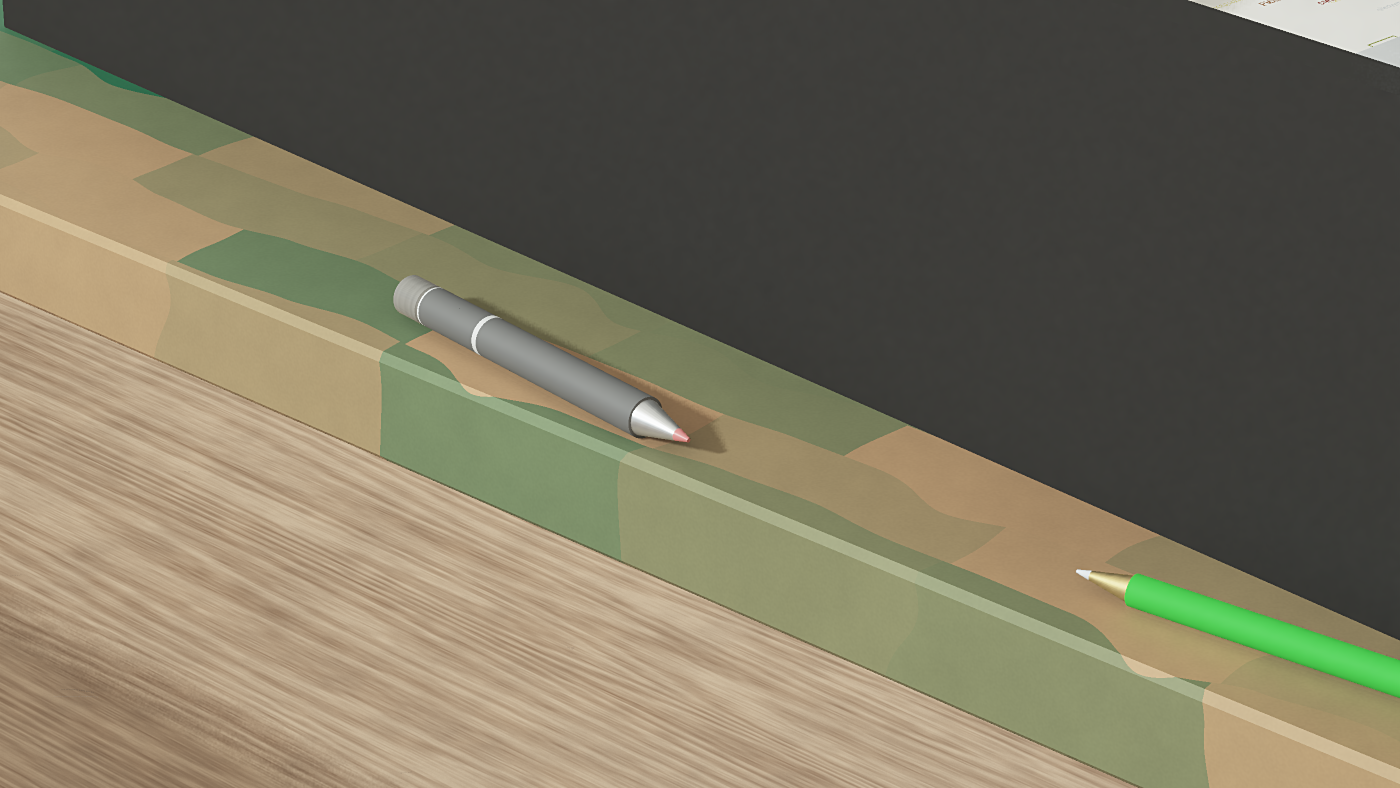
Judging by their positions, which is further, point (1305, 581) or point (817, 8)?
point (817, 8)

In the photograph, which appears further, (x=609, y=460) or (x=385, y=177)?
(x=385, y=177)

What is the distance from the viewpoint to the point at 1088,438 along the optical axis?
33.33 inches

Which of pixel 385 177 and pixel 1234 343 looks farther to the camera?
pixel 385 177

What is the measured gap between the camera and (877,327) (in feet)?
2.910

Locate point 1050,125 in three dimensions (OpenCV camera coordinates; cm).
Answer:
(7.7, -5.9, 82.7)

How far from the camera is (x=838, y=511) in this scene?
0.848 metres

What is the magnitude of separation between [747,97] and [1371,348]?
0.185 m

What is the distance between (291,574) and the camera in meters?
2.583

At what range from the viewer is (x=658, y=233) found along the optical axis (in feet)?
3.070

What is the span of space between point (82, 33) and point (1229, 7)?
13.28 inches

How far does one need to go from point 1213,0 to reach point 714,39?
254mm

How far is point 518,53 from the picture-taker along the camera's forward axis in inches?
37.60

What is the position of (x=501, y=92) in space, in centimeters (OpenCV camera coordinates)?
(-5.1, -7.8, 96.5)

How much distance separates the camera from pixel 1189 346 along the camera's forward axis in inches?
32.12

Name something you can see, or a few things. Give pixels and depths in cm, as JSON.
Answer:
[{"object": "pen", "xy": [535, 360], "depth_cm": 90.0}]

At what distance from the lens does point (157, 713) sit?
2410 mm

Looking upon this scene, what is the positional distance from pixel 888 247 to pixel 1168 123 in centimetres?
9.7
